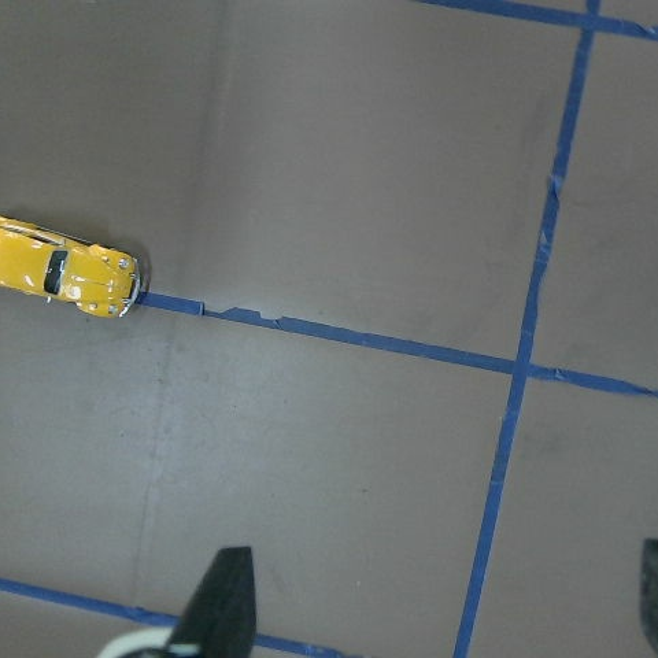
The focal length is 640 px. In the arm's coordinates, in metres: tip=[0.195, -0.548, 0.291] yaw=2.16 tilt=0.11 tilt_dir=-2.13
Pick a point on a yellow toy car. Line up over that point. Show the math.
Yellow toy car: pixel (17, 254)
Where the gripper would land: (433, 403)
Gap right in the image ≈ -0.273 m
Gap up in the image ≈ 0.109 m
Image right, in the arm's axes = (cos(yaw), sin(yaw)) = (cos(2.16), sin(2.16)) = (-0.556, 0.831)
Image up, in the arm's axes = (-sin(yaw), cos(yaw)) = (-0.831, -0.556)
Move = gap right × image right + gap up × image up = -0.273 × (-0.556, 0.831) + 0.109 × (-0.831, -0.556) = (0.061, -0.287) m
Goal = tip + move = (0.195, -0.548) + (0.061, -0.287) = (0.256, -0.835) m
Length of the move = √(0.061² + (-0.287)²) = 0.293 m
Lined up already (within 0.02 m)? 0.293 ≥ 0.02, so no
